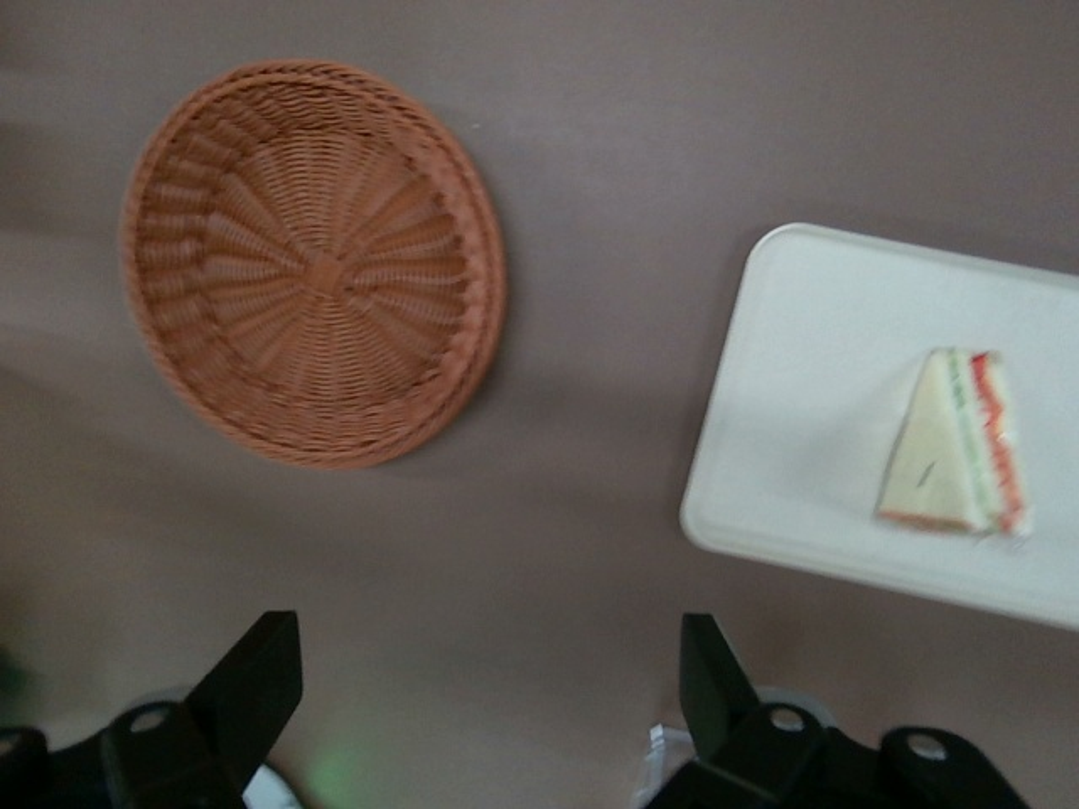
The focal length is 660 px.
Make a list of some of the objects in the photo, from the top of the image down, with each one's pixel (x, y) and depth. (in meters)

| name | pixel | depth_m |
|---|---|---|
| brown wicker basket | [314, 262] | 0.515 |
| white tray | [830, 334] | 0.501 |

